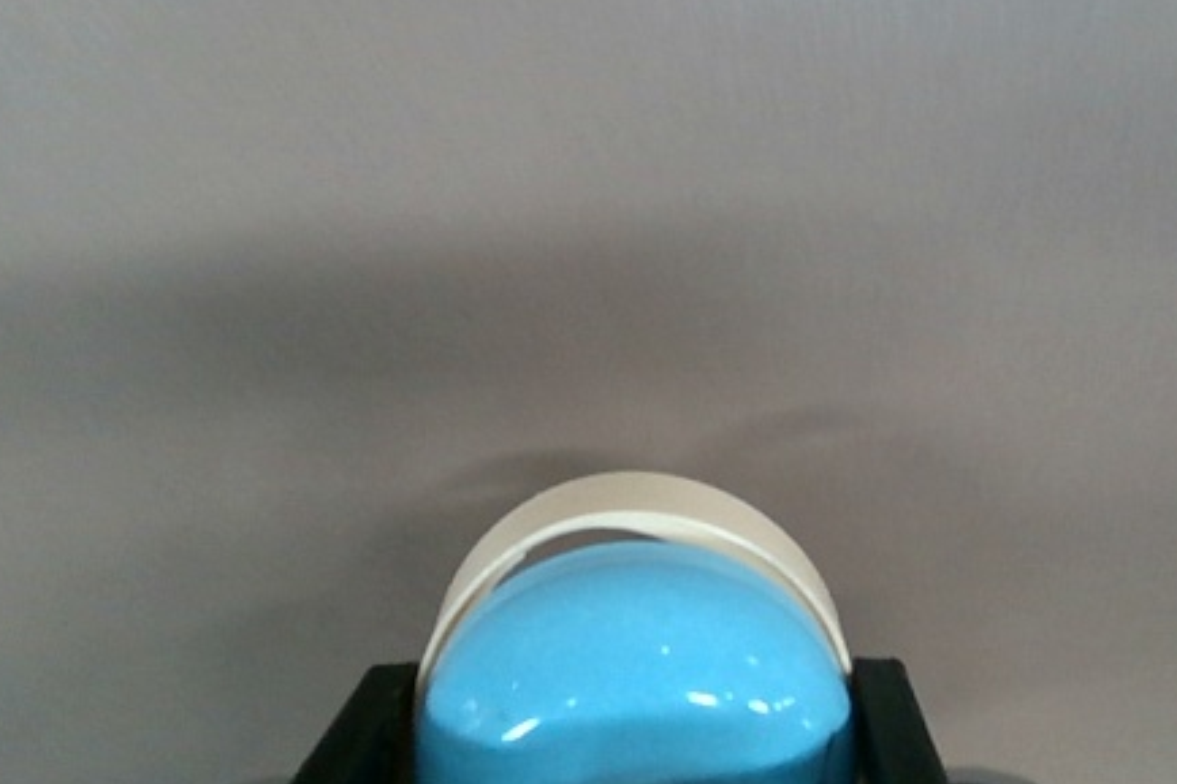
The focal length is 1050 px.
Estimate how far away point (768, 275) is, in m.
0.188
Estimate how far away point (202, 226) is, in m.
0.183
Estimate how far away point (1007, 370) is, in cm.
19.4
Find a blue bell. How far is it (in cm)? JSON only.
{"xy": [633, 736], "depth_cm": 11.7}
